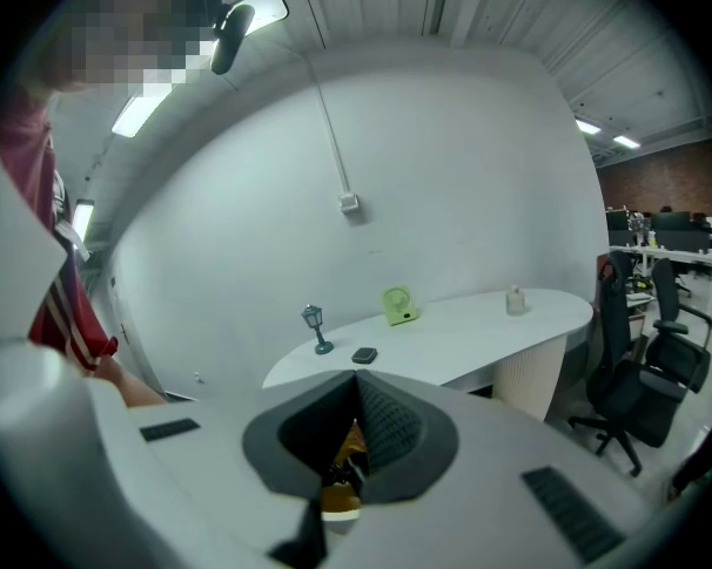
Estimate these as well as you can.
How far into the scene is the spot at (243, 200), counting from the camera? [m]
approx. 0.913 m
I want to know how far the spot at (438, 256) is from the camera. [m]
approx. 0.843 m
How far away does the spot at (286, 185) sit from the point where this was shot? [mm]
approx. 870 mm
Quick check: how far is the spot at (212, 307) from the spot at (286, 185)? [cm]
approx. 100.6 cm
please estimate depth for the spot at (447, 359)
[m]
approx. 0.439 m
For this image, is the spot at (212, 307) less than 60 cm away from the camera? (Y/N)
N
